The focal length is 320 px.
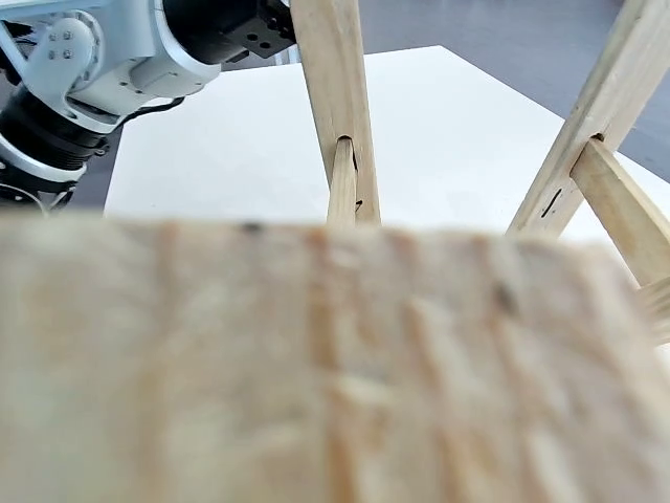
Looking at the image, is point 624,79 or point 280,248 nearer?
point 280,248

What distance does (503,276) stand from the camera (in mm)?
75

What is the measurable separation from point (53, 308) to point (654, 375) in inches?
4.69

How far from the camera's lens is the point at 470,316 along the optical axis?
0.067 m

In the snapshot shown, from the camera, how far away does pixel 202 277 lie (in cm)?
6.8

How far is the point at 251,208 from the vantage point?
1.290ft

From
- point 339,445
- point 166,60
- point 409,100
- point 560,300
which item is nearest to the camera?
point 339,445

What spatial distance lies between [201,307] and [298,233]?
0.089ft

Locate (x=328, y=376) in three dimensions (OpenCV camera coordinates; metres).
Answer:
(-0.004, 0.020, 0.057)

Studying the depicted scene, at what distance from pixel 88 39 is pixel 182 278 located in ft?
0.753

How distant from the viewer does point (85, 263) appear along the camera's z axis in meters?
0.070

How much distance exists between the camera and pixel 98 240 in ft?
0.240

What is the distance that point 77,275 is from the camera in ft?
0.224

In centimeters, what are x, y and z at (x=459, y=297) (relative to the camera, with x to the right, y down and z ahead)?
(2.4, 0.7, 7.0)

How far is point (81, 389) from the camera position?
55mm

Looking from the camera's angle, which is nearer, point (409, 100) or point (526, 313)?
point (526, 313)

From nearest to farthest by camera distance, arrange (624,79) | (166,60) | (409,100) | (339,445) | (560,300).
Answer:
(339,445) → (560,300) → (624,79) → (166,60) → (409,100)

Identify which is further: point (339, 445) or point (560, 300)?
point (560, 300)

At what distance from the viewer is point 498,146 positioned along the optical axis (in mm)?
456

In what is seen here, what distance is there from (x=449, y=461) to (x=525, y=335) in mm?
30

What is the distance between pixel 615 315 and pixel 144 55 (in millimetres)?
263

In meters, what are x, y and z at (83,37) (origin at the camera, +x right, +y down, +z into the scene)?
(-0.166, -0.143, 0.195)

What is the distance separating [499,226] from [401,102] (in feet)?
1.074
